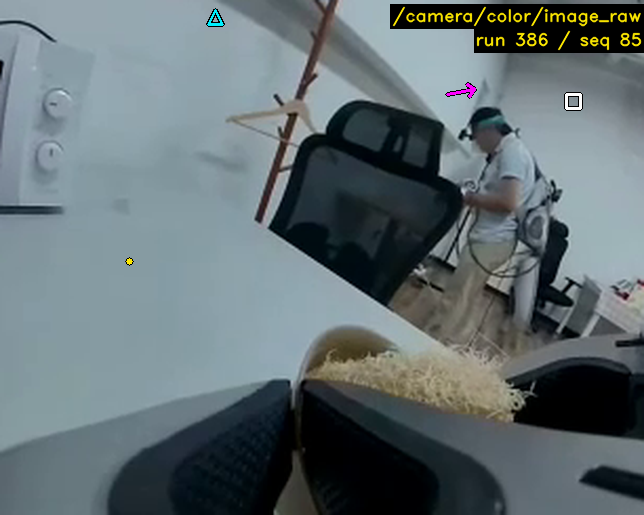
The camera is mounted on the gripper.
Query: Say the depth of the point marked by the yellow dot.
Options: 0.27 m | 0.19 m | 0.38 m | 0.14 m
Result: 0.38 m
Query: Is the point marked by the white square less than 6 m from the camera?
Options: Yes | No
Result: Yes
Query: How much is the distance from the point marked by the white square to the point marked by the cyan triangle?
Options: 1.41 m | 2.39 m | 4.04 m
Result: 4.04 m
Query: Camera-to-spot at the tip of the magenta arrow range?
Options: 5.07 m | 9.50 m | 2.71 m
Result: 2.71 m
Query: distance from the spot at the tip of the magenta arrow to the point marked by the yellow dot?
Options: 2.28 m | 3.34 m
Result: 3.34 m
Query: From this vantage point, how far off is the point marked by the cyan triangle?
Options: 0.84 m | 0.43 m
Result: 0.84 m
